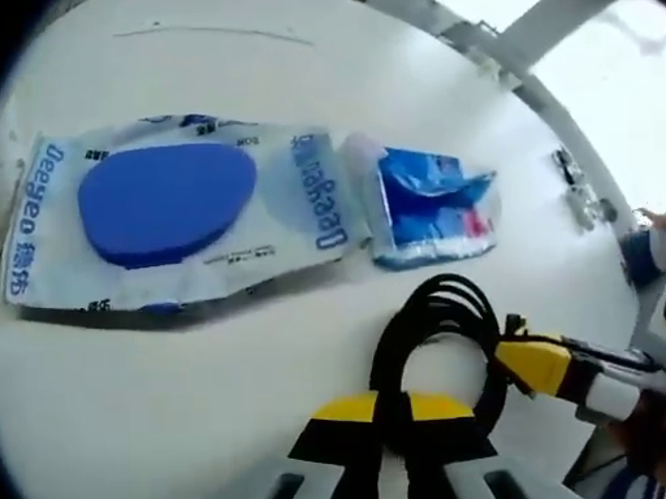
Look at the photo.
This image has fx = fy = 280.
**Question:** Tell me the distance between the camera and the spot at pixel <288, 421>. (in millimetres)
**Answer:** roughly 106 mm

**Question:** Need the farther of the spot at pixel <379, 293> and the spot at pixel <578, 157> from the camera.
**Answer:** the spot at pixel <578, 157>

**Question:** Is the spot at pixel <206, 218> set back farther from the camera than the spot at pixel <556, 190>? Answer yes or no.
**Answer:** no

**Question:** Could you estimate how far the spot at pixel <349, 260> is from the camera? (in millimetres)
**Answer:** roughly 159 mm

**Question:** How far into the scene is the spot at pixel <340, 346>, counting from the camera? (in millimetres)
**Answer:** roughly 133 mm

